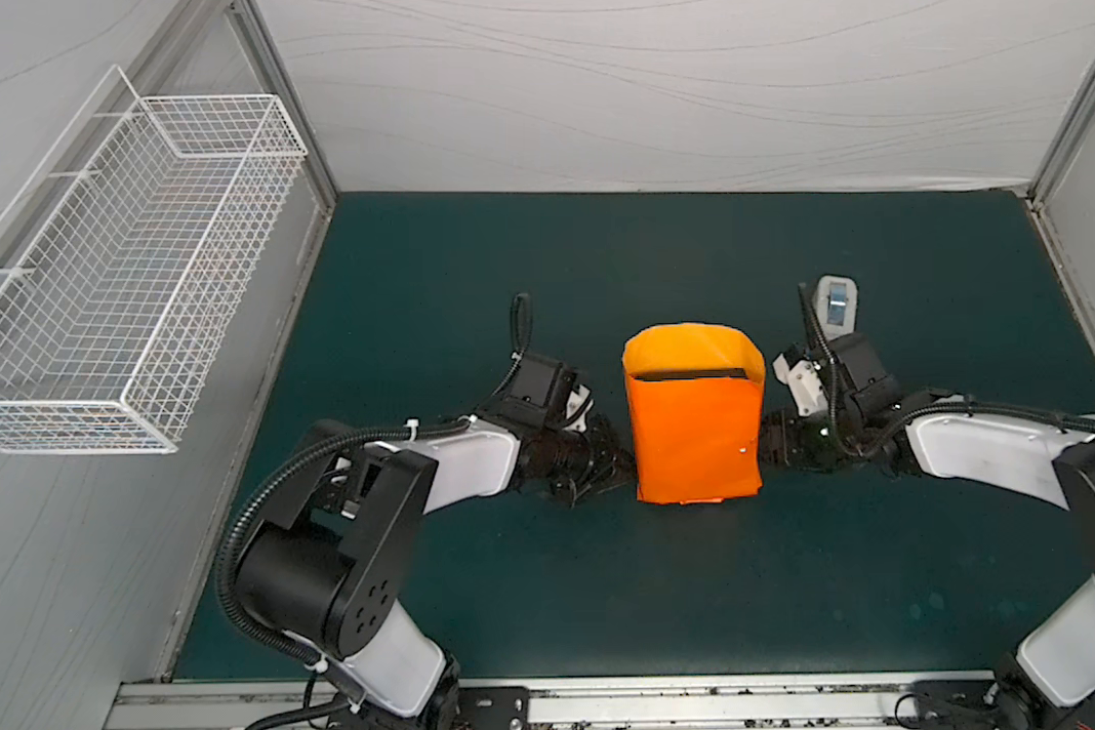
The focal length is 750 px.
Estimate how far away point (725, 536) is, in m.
0.90
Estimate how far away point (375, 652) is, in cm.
54.8
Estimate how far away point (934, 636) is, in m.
0.82
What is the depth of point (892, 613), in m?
0.83
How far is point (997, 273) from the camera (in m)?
1.15
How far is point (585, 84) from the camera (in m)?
1.11
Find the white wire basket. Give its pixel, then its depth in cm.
(102, 305), 70.3 cm
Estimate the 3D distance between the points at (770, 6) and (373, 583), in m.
0.83
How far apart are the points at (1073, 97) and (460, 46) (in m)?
0.92
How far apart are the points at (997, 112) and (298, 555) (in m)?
1.11
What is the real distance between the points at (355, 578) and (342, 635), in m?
0.03
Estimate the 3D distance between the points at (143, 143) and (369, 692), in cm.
58.6
